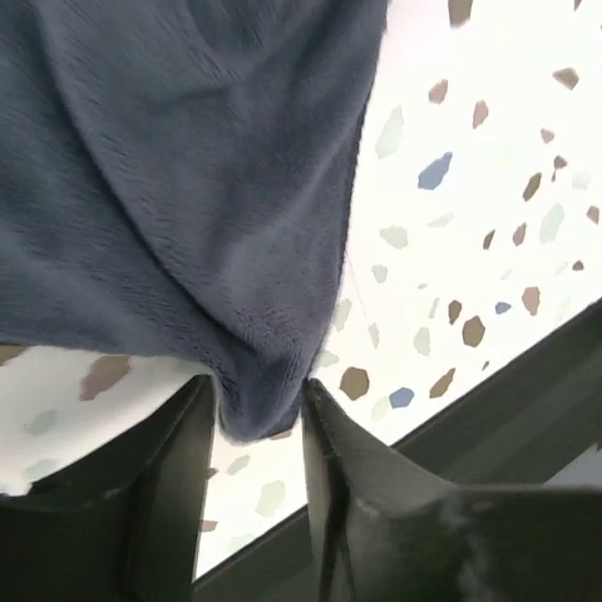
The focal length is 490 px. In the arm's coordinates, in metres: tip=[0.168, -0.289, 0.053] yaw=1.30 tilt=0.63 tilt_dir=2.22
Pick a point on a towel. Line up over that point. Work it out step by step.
Towel: pixel (112, 176)
Where the gripper would land: (232, 356)
Error right in the picture ~ -0.034 m
Error up in the picture ~ 0.061 m
Picture right, in the arm's axes = (cos(yaw), sin(yaw)) = (cos(1.30), sin(1.30)) = (0.267, 0.964)
Picture up, in the arm's axes = (-sin(yaw), cos(yaw)) = (-0.964, 0.267)
Move = error right * picture right + error up * picture up = -0.034 * (0.267, 0.964) + 0.061 * (-0.964, 0.267) = (-0.068, -0.016) m
Goal = tip + move = (0.168, -0.289) + (-0.068, -0.016) = (0.100, -0.305) m
Length of the move = sqrt((-0.068)**2 + (-0.016)**2) = 0.070 m
Lined up already (within 0.02 m)? 0.070 >= 0.02, so no
